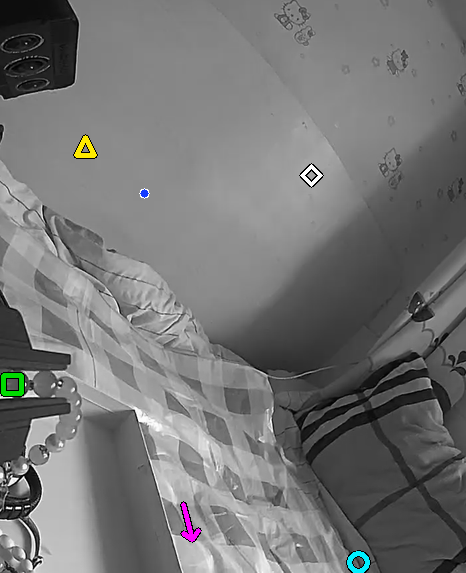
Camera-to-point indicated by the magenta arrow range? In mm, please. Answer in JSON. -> {"result_mm": 338}
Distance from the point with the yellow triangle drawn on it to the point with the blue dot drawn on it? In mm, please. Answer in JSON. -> {"result_mm": 177}
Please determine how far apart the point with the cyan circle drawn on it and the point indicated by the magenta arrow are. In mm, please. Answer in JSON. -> {"result_mm": 501}
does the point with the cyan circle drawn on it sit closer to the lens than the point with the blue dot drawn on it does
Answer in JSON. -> {"result": true}
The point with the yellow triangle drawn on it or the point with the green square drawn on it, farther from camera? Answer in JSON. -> {"result": "point with the yellow triangle drawn on it"}
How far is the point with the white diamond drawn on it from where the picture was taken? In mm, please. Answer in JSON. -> {"result_mm": 1086}
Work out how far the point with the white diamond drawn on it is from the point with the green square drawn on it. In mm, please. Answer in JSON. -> {"result_mm": 1076}
